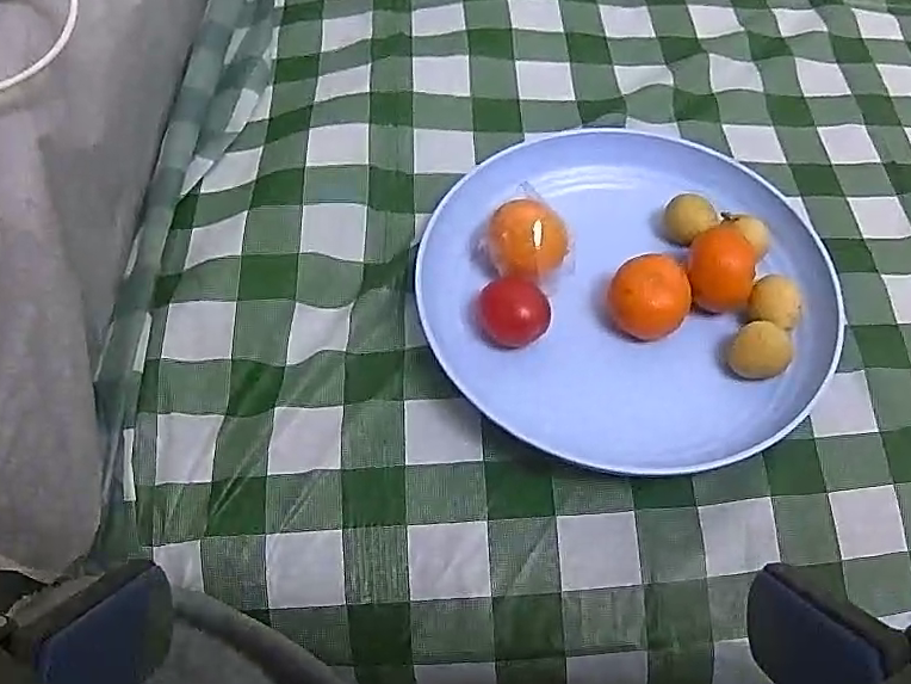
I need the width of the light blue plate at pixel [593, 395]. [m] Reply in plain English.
Roughly 0.192 m.

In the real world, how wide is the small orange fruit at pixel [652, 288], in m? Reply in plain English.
roughly 0.038 m

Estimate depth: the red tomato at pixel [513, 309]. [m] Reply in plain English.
Roughly 0.379 m from the viewpoint.

